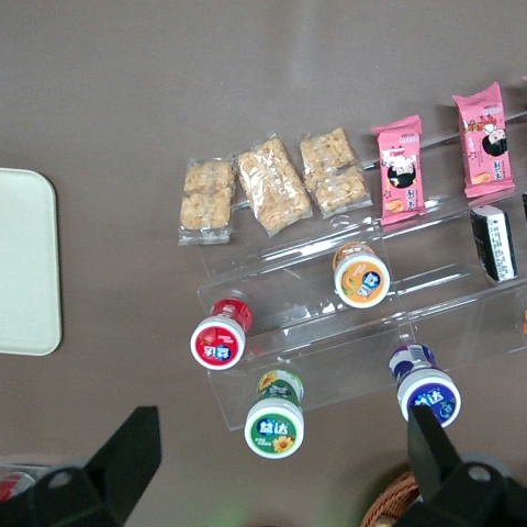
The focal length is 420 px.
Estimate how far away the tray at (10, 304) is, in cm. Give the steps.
Actual span ~ 26.6 cm
Edges: (9, 169), (9, 352)
Apparent span = 352 - 169 = 183 px
Distance from the camera = focal length * actual span / apparent span = 420 * 26.6 / 183 = 61.0 cm
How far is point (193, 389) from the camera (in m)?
0.633
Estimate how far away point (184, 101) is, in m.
0.546
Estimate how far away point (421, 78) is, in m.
0.539
